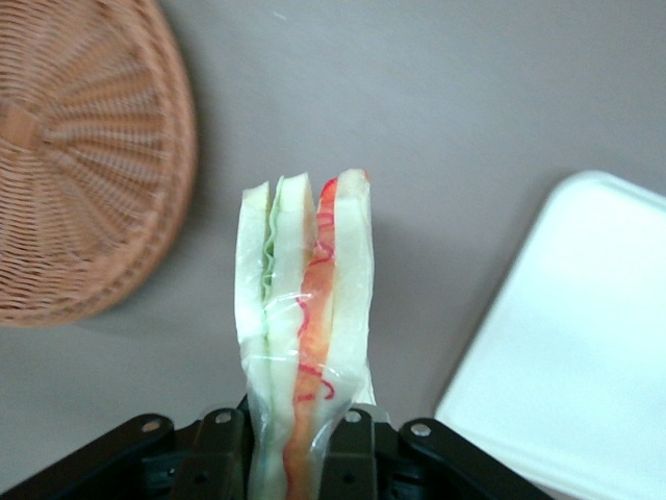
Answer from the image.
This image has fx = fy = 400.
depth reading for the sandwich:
13.2 centimetres
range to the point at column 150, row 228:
28.2 centimetres
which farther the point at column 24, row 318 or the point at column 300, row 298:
the point at column 24, row 318
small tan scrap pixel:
no small tan scrap in this image
